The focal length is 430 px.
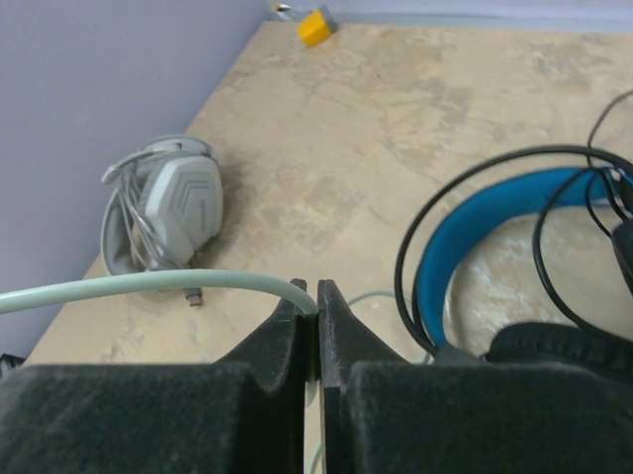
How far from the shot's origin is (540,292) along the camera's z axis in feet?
1.014

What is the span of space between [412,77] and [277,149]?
18.4 centimetres

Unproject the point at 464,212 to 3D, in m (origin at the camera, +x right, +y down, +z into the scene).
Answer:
(0.111, -0.018, 0.323)

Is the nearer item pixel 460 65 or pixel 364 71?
pixel 460 65

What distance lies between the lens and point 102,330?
0.583 m

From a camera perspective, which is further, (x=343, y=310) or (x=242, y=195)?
(x=242, y=195)

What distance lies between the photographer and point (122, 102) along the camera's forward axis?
2.180ft

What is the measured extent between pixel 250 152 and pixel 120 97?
0.252 meters

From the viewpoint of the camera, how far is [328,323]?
0.330ft

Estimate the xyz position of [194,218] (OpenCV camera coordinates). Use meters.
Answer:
(-0.139, -0.021, 0.488)

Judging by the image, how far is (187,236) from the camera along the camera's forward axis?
1.614ft

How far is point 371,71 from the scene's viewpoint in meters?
0.518

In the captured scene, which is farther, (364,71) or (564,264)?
(364,71)

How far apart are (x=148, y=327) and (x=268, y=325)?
48.2cm

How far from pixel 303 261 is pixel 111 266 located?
278 mm

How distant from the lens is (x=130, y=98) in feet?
2.195

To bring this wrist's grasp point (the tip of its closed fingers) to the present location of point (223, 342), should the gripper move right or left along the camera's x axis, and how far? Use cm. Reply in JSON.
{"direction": "left", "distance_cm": 9.8}

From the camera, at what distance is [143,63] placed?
66.4 centimetres

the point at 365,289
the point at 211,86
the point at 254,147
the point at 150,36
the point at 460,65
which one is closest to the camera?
the point at 365,289

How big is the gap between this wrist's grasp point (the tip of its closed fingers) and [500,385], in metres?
0.118

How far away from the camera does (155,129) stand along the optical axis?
0.710 m

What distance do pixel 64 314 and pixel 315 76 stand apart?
51.6cm

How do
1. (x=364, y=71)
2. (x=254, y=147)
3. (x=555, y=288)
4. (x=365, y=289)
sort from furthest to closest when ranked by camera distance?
(x=254, y=147)
(x=364, y=71)
(x=365, y=289)
(x=555, y=288)

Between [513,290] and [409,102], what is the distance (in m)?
0.238

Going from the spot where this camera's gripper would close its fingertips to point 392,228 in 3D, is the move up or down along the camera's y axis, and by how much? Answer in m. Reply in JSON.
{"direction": "up", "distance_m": 0.025}

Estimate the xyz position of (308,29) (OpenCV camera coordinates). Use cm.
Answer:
(-1.2, -28.8, 59.6)

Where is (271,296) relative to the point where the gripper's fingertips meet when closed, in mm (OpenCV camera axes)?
(-45, 44, 295)
